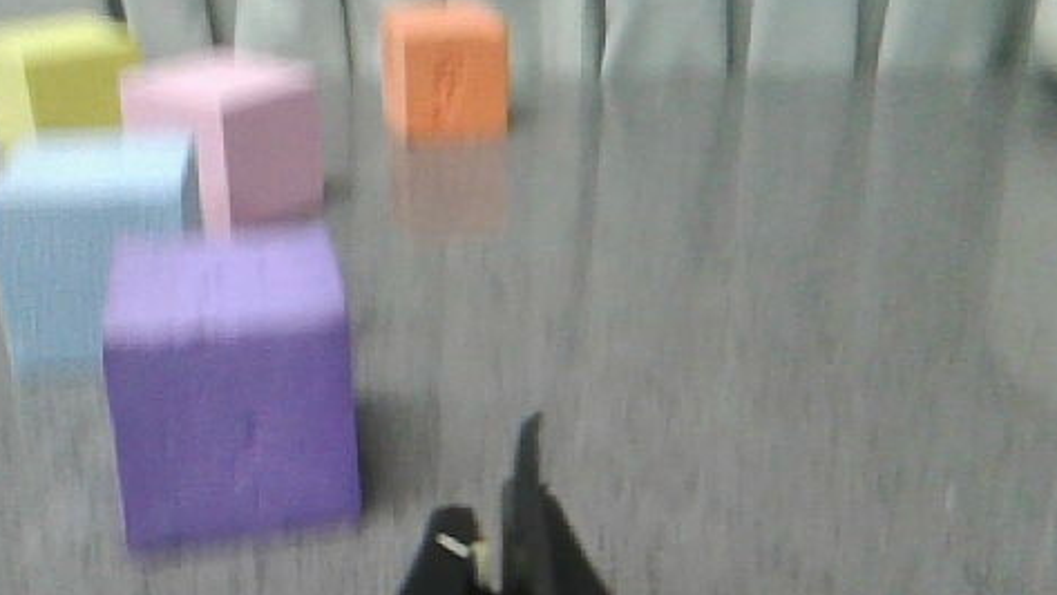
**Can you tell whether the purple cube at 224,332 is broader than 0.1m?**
No

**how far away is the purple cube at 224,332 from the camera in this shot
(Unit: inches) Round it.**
10in

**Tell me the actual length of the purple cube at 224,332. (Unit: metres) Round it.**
0.08m

